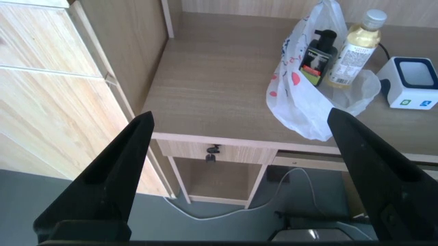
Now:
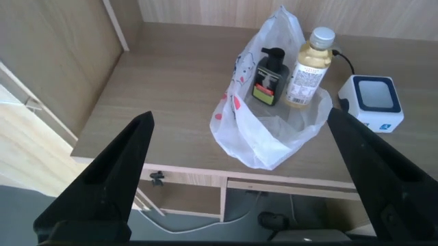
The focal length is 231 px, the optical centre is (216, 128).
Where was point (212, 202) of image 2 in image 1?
[241, 187]
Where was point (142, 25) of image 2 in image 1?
[181, 15]
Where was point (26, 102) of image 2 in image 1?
[106, 77]
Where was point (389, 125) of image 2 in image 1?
[429, 101]
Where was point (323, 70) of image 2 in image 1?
[371, 50]
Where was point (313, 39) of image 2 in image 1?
[366, 19]
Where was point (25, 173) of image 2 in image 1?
[66, 158]
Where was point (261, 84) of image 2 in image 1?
[308, 65]
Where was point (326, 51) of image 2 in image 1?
[376, 31]
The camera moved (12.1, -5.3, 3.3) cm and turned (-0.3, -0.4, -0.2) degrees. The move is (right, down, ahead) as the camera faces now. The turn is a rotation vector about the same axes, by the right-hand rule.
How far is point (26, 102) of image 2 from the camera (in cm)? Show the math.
In image 1: (106, 77)
Lens distortion: small
With the camera's turn undone = (106, 77) rotated by (0.3, 0.4, 0.2) degrees = (108, 76)
Parallax in x = 108 - 26 = 82 px
Pixels from centre = 108 - 216 = -108 px
Depth = (focal length × move right - pixels from centre × move ahead) / parallax = (231 × 12.1 - (-108) × 3.3) / 82 = (2795.1 - (-356.4)) / 82 = 3151.5 / 82 = 38.4 cm
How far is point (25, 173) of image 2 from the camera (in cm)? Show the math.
In image 1: (66, 158)
Lens distortion: small
With the camera's turn undone = (66, 158) rotated by (0.3, 0.4, 0.2) degrees = (68, 156)
Parallax in x = 68 - 25 = 43 px
Pixels from centre = 68 - 216 = -148 px
Depth = (focal length × move right - pixels from centre × move ahead) / parallax = (231 × 12.1 - (-148) × 3.3) / 43 = (2795.1 - (-488.4)) / 43 = 3283.5 / 43 = 76.4 cm
